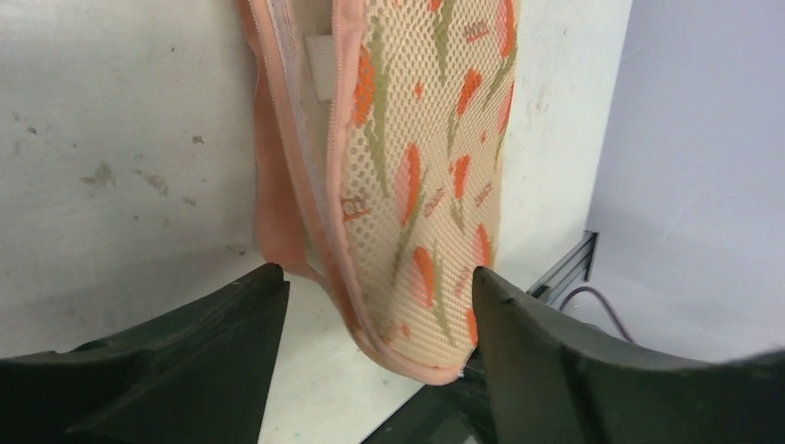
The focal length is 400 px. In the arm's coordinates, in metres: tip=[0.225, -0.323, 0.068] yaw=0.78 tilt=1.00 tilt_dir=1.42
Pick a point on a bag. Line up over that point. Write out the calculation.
Bag: pixel (382, 102)
Going straight down, the gripper lands at: (371, 270)
Gap right in the image ≈ 0.007 m
Gap up in the image ≈ 0.060 m
Image right, in the arm's axes = (cos(yaw), sin(yaw)) = (cos(0.78), sin(0.78)) = (0.711, 0.703)
Image up, in the arm's axes = (-sin(yaw), cos(yaw)) = (-0.703, 0.711)
Move = gap right × image right + gap up × image up = 0.007 × (0.711, 0.703) + 0.060 × (-0.703, 0.711) = (-0.037, 0.048) m
New position = tip + move = (0.225, -0.323) + (-0.037, 0.048) = (0.188, -0.275) m
Distance to move = √((-0.037)² + 0.048²) = 0.061 m
Lined up before the move (within 0.02 m)? 0.061 ≥ 0.02, so no
